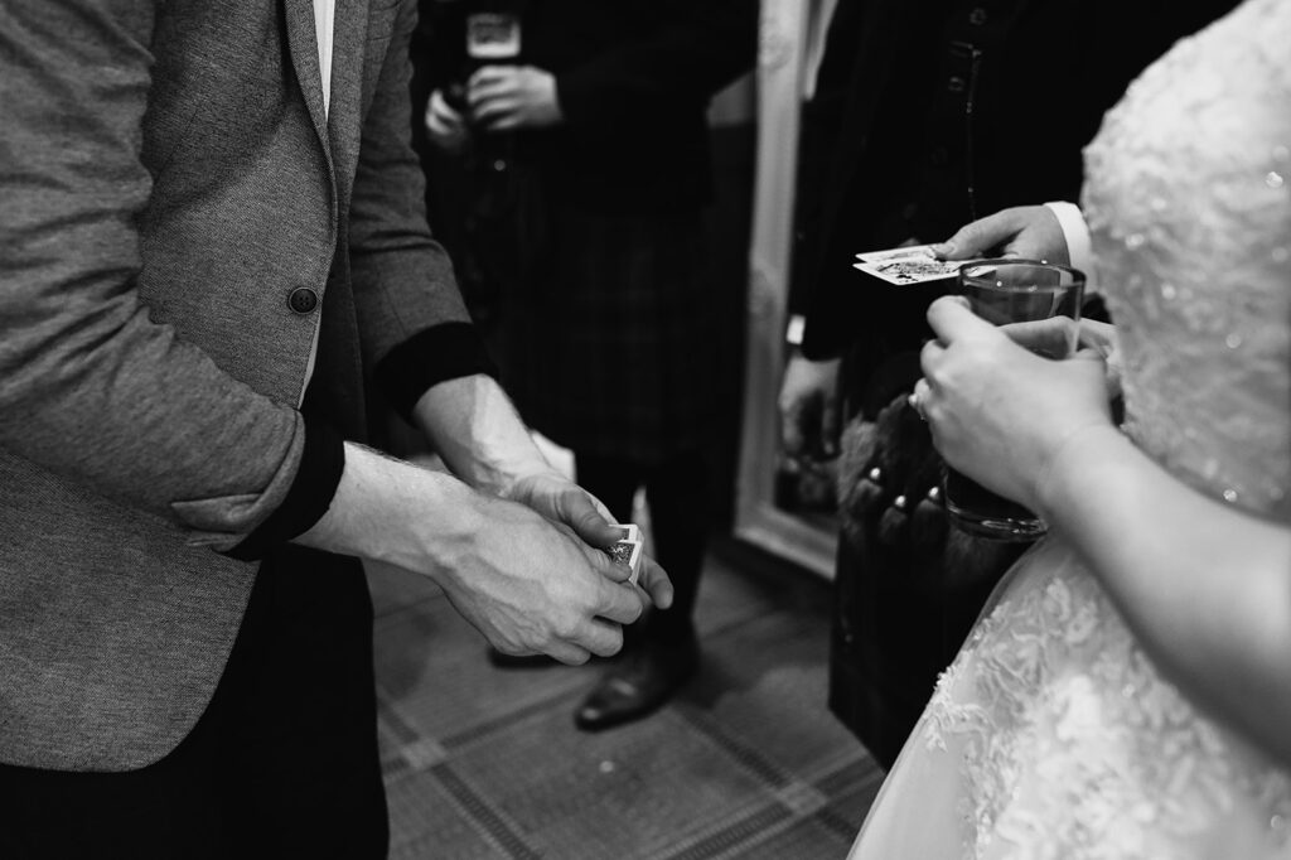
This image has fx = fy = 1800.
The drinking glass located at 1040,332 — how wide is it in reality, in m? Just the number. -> 0.073
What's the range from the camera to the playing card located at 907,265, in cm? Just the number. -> 115.2
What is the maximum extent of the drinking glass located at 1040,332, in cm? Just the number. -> 16.3
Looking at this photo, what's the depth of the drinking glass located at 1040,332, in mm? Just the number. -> 1019
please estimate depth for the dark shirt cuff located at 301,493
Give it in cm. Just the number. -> 107.1
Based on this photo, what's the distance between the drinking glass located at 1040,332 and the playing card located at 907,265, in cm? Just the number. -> 15.3
